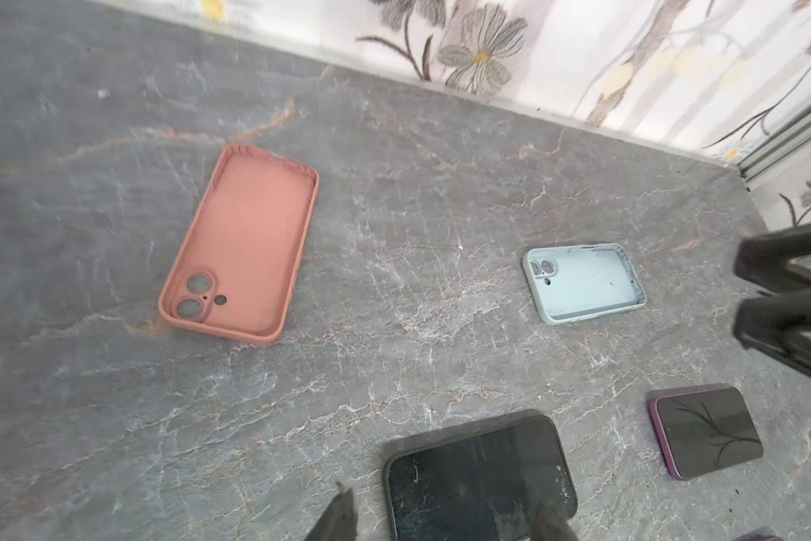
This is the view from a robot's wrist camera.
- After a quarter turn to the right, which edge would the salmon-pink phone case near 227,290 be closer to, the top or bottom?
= top
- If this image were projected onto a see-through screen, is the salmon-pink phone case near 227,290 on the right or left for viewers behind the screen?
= right
